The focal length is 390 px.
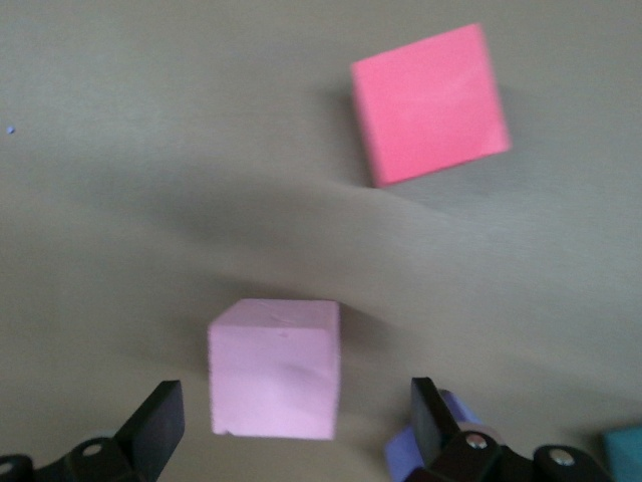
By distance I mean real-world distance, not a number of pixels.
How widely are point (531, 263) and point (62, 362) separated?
0.324 meters

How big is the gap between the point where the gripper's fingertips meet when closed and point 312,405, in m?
0.039

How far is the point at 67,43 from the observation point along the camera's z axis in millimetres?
254

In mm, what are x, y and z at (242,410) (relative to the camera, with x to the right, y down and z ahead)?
(-42, 86, 199)

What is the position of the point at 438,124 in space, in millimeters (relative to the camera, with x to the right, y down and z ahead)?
(54, -55, 180)

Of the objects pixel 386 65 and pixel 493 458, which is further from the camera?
pixel 386 65

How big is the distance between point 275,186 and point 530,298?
17.6 cm

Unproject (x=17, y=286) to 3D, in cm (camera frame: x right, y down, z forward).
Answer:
(-21.5, 3.1, 27.1)

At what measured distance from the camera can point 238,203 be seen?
253 millimetres

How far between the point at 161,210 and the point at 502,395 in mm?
253

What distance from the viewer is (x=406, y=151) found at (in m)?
0.183

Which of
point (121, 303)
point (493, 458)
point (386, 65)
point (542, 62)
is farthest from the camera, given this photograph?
point (121, 303)

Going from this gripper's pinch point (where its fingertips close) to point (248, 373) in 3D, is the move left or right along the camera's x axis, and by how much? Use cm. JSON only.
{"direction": "left", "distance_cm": 2.7}

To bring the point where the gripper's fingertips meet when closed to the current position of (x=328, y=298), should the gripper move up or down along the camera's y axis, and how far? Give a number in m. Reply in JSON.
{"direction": "up", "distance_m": 0.023}

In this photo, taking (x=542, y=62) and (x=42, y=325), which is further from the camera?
(x=42, y=325)

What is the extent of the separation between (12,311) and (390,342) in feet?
0.871

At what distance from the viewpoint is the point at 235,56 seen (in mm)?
245

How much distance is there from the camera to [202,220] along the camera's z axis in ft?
0.839

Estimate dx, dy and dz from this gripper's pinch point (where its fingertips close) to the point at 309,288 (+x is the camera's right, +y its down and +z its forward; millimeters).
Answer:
(2, -30, 90)

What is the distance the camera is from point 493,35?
23.1 cm

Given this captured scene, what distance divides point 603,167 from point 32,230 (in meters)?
0.374

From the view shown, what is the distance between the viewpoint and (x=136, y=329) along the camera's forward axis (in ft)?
0.872

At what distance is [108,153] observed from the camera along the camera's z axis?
25.7 cm

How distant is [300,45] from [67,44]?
15.5 centimetres

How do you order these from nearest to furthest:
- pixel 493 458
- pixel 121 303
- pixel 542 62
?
pixel 493 458, pixel 542 62, pixel 121 303

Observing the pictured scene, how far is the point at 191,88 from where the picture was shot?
249 millimetres
